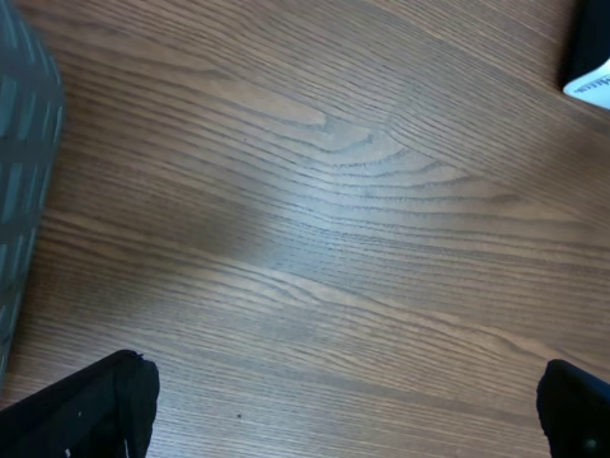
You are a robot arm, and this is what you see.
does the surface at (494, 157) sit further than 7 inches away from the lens yep
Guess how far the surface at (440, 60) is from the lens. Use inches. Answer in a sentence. The z-distance from the camera to the surface at (440, 60) is 12.5 inches.
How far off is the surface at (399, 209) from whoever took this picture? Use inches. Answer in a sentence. The range from the camera to the surface at (399, 209) is 12.9 inches.
